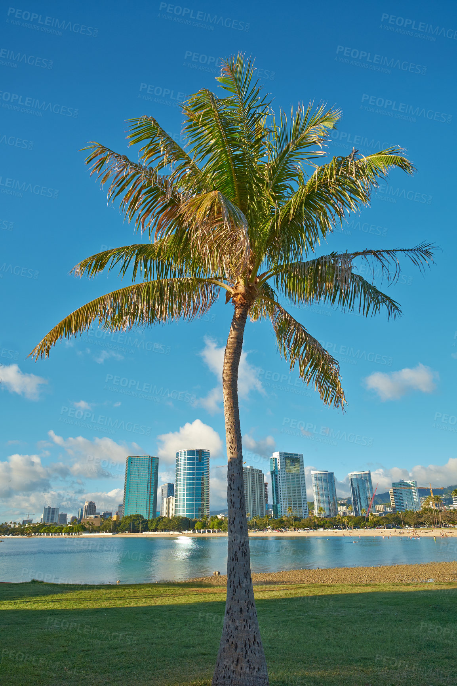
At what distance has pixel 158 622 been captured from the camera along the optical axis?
9594 mm

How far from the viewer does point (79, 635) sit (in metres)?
8.16

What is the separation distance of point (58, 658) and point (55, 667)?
579 mm

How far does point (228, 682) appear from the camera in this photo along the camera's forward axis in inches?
187

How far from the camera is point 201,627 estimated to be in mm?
9008

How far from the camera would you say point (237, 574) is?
17.4 ft

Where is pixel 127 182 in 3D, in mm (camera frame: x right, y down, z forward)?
(-1664, -2635, 6832)

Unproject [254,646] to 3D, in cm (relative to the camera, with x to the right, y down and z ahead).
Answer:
(31, 361, 494)

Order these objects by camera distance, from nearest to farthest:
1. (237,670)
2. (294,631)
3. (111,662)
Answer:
(237,670)
(111,662)
(294,631)

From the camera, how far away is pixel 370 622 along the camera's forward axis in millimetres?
9180

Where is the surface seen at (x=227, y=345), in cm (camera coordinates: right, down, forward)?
(-2, 5, 673)

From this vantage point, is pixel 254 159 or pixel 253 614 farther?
pixel 254 159

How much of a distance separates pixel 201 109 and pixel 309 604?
12.5 metres

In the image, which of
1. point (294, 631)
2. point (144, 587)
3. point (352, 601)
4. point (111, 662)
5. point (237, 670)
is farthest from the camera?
point (144, 587)

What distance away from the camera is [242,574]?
5309 millimetres

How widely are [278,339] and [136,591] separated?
42.5ft

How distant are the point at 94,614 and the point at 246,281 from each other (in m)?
9.60

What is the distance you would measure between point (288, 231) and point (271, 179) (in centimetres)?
104

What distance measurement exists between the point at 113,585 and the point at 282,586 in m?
7.47

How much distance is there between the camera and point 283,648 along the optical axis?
7.14 meters

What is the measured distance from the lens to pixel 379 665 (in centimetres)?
605

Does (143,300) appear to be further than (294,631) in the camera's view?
No

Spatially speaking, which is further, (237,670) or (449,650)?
(449,650)
